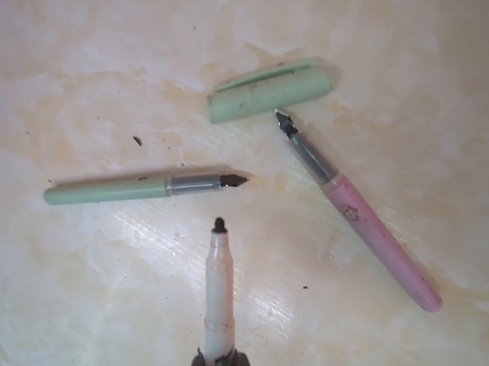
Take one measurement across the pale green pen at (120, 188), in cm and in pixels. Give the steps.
Actual span: about 12.3 cm
Opposite edges: (43, 194), (247, 180)
Apparent span = sqrt((247 - 43)^2 + (194 - 180)^2) = 204 px
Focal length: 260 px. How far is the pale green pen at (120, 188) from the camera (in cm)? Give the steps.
Depth = focal length * actual span / apparent span = 260 * 12.3 / 204 = 15.7 cm
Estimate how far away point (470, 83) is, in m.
0.116
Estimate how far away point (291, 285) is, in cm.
15.2
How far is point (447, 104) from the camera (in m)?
0.119
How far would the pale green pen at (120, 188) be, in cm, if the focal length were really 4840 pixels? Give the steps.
Depth = focal length * actual span / apparent span = 4840 * 12.3 / 204 = 291.8 cm
